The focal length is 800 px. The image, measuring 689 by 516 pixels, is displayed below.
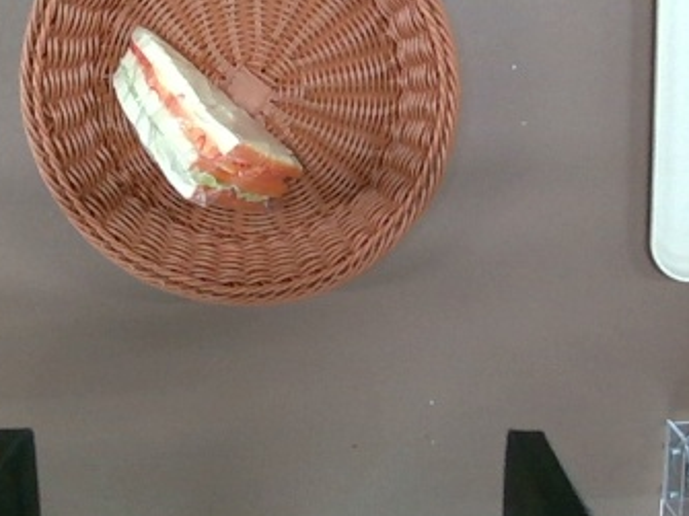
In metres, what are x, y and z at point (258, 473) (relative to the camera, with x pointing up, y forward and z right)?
(-0.177, 0.676, -0.072)

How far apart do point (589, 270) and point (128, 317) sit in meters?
0.363

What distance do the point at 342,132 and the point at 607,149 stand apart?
0.664 feet

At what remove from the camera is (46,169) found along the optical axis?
53.7 centimetres

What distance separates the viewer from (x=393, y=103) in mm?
567

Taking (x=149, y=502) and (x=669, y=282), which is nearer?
(x=669, y=282)

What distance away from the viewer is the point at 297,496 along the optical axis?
684mm

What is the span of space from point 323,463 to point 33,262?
284 mm

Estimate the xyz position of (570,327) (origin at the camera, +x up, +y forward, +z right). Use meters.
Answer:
(-0.055, 0.645, 0.180)

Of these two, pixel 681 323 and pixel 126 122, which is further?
pixel 681 323

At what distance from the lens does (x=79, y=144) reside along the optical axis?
1.824 feet

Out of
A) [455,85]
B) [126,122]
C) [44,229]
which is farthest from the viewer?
[44,229]

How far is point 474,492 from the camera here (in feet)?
2.257

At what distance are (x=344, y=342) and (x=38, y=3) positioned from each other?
1.101 feet

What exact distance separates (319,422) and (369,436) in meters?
0.043

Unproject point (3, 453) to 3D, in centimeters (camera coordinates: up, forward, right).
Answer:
(-3.3, 13.8, -5.8)

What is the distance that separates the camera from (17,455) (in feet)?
0.468

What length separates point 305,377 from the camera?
2.133 feet

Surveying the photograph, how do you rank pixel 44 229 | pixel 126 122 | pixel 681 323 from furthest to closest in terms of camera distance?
1. pixel 681 323
2. pixel 44 229
3. pixel 126 122

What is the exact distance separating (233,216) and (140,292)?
0.100m

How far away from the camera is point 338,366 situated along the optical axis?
648mm

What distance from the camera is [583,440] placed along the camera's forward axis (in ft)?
2.218
